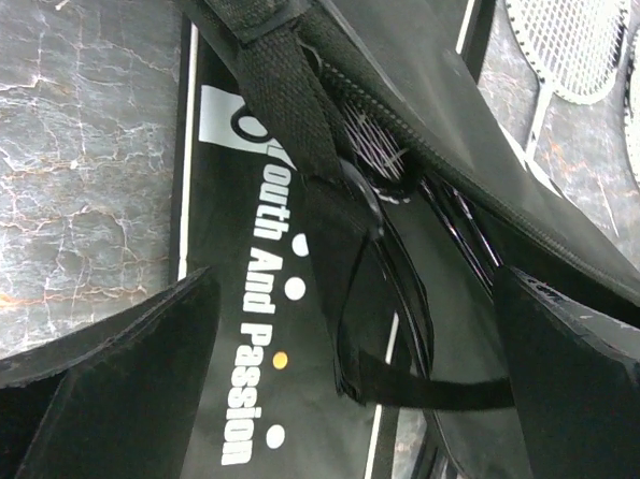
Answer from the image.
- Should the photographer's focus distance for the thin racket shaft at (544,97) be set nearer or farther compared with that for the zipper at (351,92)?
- Farther
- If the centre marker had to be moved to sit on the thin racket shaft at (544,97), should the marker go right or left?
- Right
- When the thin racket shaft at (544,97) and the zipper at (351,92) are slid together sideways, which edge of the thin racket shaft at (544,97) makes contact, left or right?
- Left
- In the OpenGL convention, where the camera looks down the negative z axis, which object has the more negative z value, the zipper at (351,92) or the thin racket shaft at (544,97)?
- The thin racket shaft
